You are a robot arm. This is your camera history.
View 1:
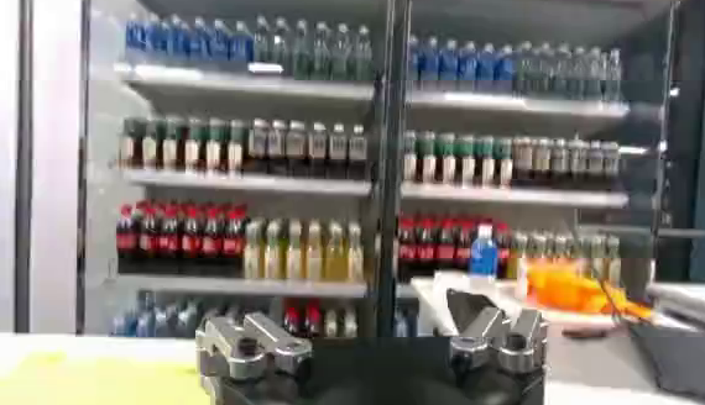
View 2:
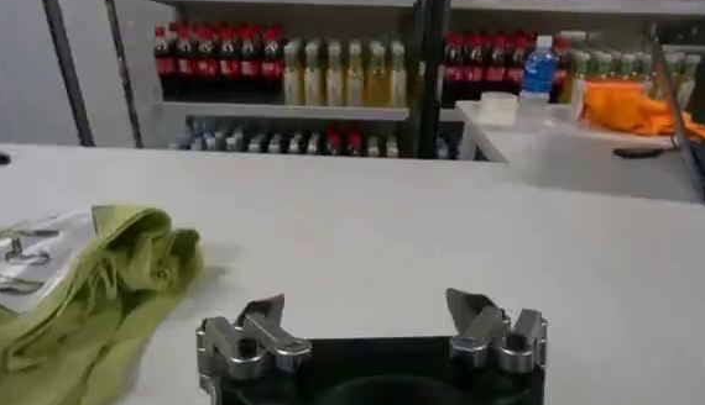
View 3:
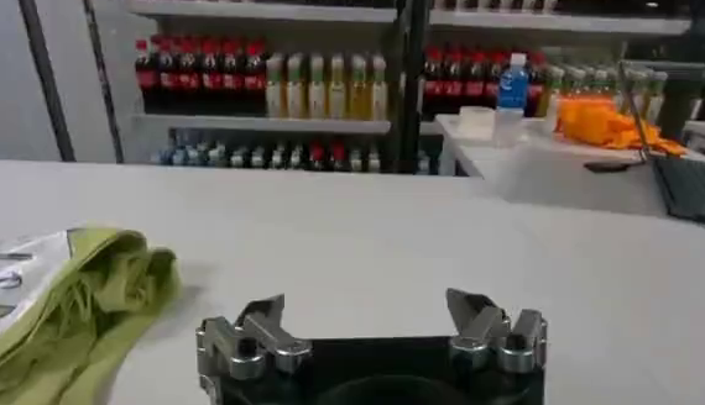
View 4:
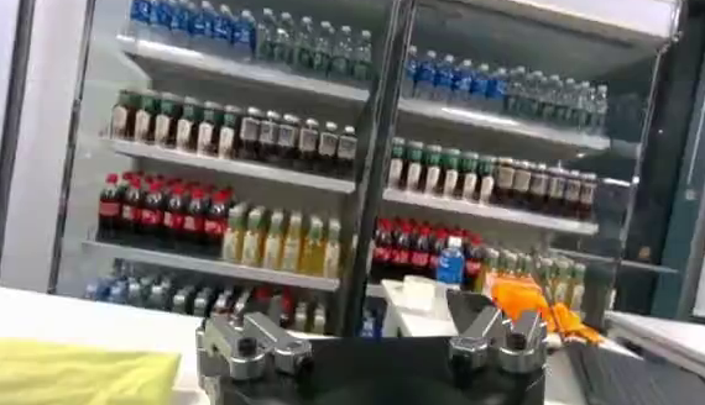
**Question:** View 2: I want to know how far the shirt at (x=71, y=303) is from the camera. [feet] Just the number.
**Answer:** 1.0

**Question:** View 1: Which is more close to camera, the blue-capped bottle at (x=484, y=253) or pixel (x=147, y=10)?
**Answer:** blue-capped bottle at (x=484, y=253)

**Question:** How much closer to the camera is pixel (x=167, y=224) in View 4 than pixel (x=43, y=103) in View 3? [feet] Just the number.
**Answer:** 1.9

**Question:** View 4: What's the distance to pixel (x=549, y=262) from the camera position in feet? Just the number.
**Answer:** 5.2

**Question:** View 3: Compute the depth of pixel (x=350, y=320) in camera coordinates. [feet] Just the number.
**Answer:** 1.2

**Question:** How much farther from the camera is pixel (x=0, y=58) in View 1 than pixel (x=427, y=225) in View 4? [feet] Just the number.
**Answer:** 0.9

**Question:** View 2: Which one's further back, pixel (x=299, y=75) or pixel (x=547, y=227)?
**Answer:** pixel (x=299, y=75)

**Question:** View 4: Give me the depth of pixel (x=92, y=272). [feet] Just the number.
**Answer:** 4.9

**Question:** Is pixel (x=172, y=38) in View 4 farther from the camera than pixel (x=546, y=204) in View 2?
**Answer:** Yes.

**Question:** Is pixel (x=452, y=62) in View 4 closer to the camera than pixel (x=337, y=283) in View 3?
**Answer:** No.

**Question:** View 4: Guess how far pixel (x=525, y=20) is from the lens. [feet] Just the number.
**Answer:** 5.0

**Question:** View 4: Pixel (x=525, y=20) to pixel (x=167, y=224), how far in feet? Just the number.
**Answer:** 4.9

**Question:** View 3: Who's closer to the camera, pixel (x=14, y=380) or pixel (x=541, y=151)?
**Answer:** pixel (x=14, y=380)

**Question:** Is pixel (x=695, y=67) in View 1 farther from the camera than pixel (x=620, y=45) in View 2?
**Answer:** Yes.

